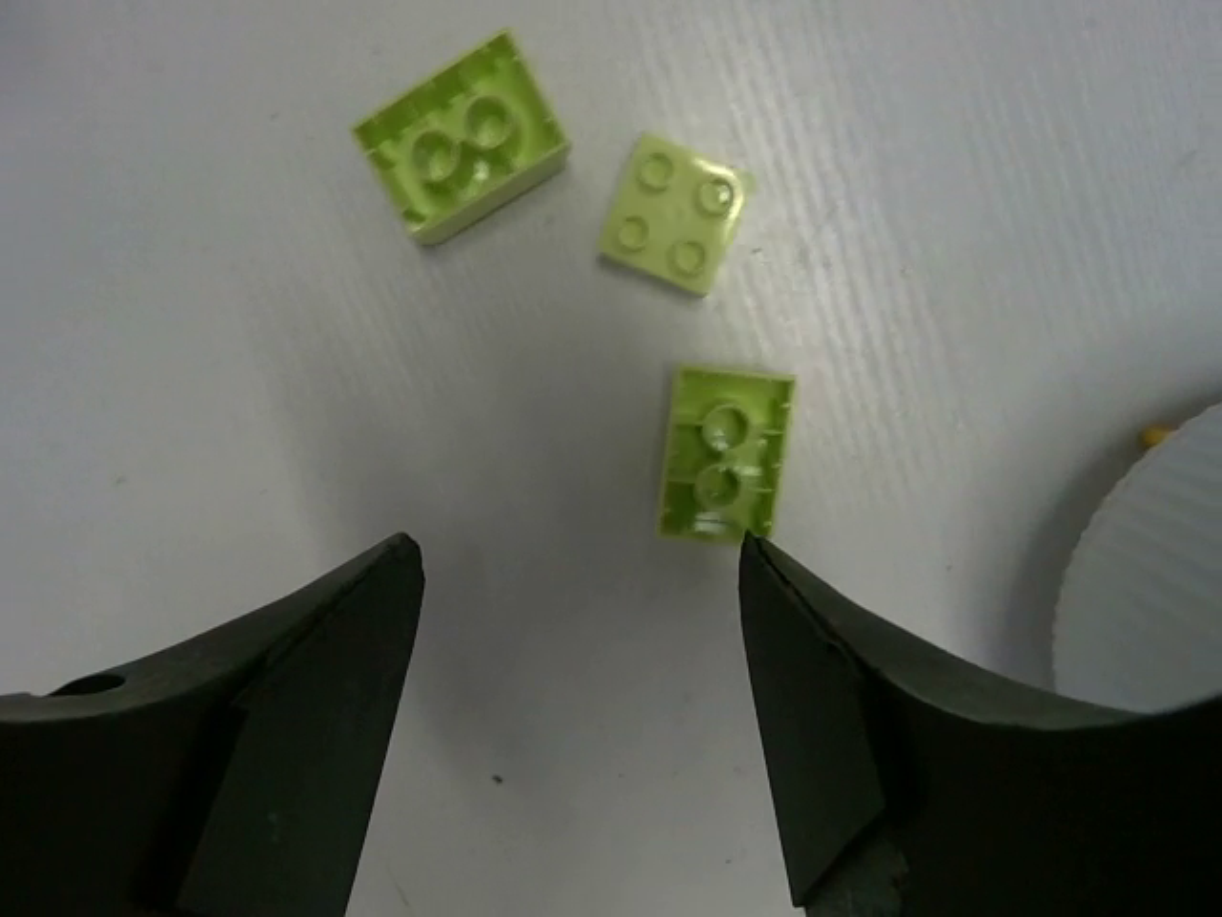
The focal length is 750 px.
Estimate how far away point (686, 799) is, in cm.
24.5
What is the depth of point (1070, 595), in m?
0.196
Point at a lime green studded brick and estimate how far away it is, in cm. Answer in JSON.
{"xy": [472, 138], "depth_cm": 18.6}
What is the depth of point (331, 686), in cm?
10.4
